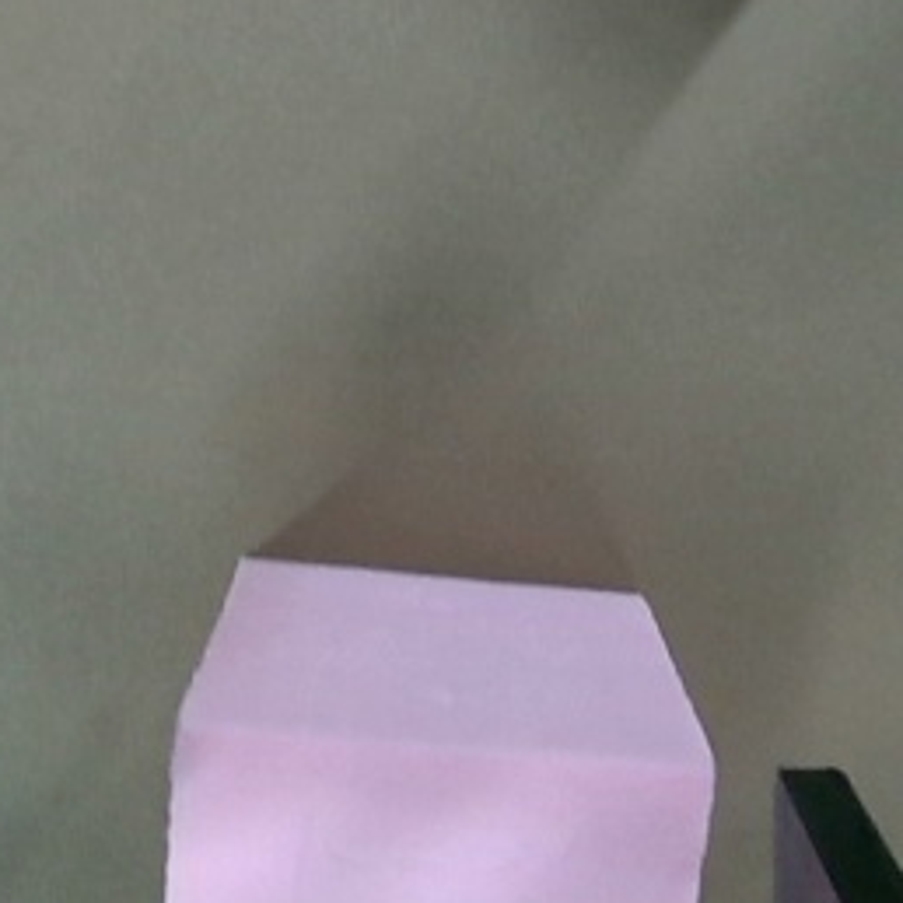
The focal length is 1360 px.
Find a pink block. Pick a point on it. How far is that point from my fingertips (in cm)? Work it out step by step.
Where the fingertips would meet: pixel (376, 796), depth ≈ 16.4 cm
Pink block: pixel (446, 778), depth ≈ 14.4 cm
Forward = object depth − fingertip depth = 14.4 − 16.4 = -2.0 cm
Right of the fingertips ≈ 0.9 cm
Down from the fingertips ≈ -0.9 cm
Straight-line distance = √(forward² + right² + down²) = √((-2.0)² + 0.9² + (-0.9)²) = 2.4 cm
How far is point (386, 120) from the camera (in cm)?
19.9
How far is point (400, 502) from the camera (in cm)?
20.6
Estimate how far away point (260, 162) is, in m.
0.199
